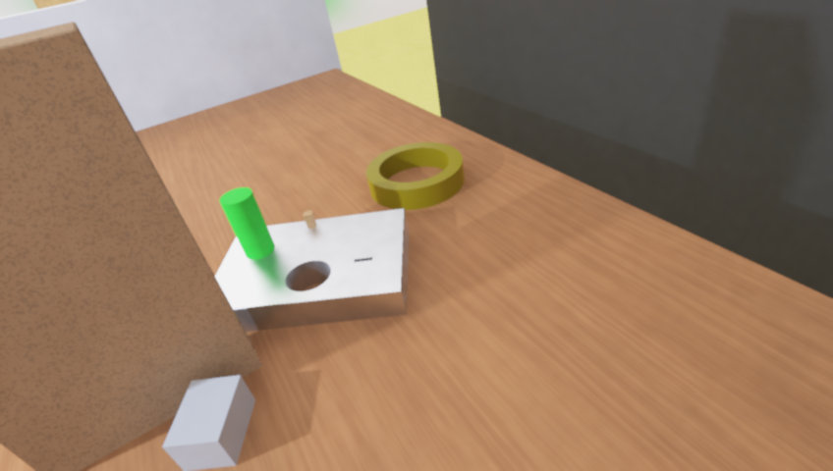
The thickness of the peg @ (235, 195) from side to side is 3 centimetres.
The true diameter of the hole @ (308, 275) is 4 centimetres.
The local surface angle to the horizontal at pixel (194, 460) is 90°.
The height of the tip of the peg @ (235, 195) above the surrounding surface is 6 centimetres.
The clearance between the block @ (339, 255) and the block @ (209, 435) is 6 centimetres.
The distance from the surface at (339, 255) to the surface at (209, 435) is 16 centimetres.
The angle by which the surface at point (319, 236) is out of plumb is 90°.
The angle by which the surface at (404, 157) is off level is 90°.
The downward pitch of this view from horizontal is 36°.
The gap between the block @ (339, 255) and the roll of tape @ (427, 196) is 3 centimetres.
